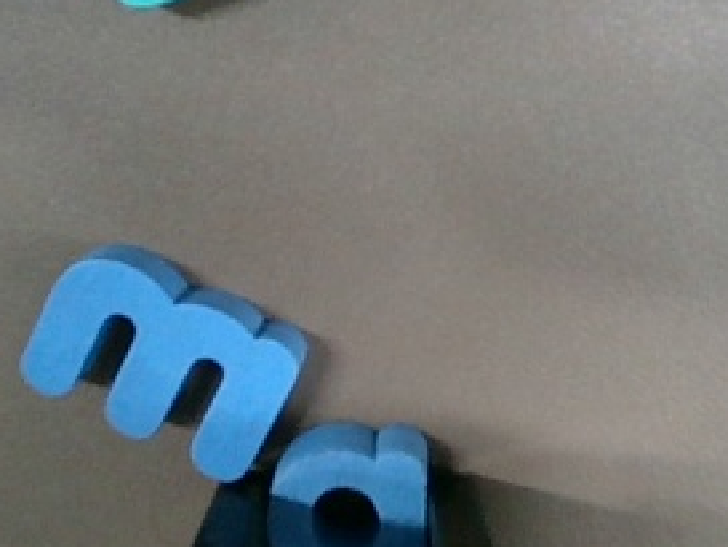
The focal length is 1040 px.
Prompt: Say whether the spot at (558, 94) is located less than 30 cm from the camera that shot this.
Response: yes

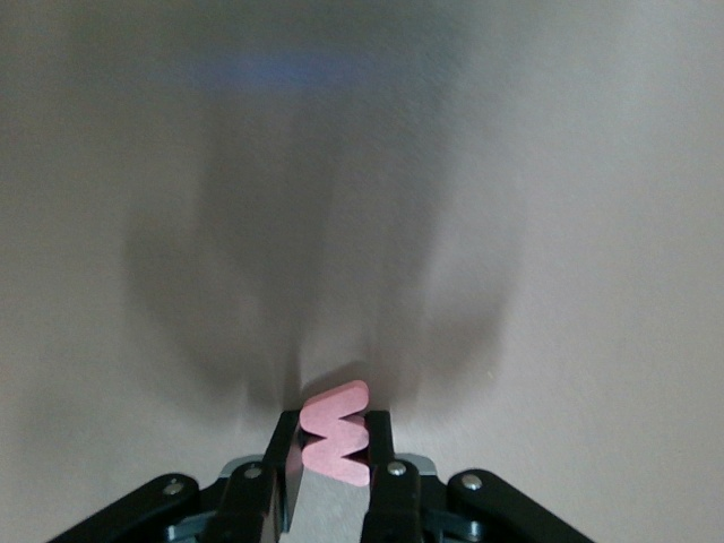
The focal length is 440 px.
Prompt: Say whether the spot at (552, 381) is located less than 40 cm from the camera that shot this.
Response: yes

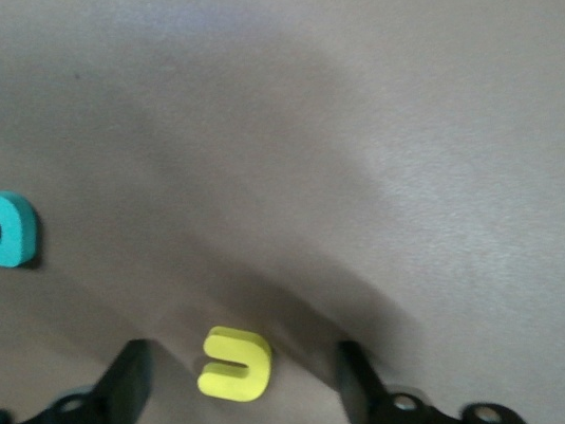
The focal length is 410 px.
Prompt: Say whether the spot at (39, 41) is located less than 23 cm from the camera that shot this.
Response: yes

